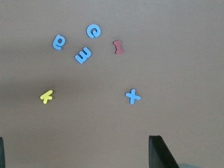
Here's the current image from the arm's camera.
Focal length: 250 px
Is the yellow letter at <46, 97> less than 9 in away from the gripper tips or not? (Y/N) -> N.
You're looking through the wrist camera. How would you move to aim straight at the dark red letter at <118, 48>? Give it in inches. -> Right by 3.0 in; up by 0.7 in.
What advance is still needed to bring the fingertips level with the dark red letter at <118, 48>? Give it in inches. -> 16.6 in.
